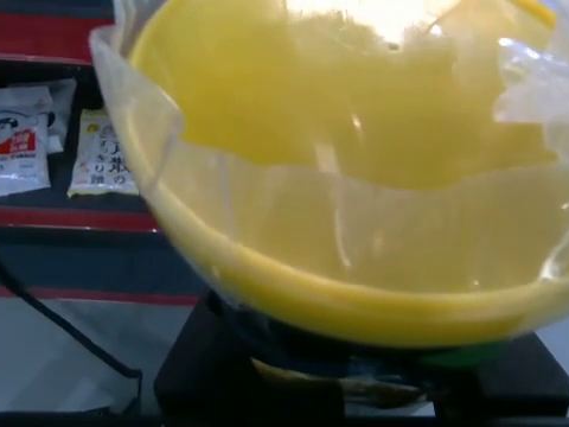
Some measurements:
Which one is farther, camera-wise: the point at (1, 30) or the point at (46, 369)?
The point at (46, 369), it's more distant.

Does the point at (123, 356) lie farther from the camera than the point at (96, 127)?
yes

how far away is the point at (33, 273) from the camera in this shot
About 1.113 m.

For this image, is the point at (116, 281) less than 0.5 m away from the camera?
no

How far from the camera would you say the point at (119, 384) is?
Depth: 1.090 m.

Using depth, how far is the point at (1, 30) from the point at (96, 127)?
Estimated: 0.432 m.

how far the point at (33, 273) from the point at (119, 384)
The distance is about 0.386 m.

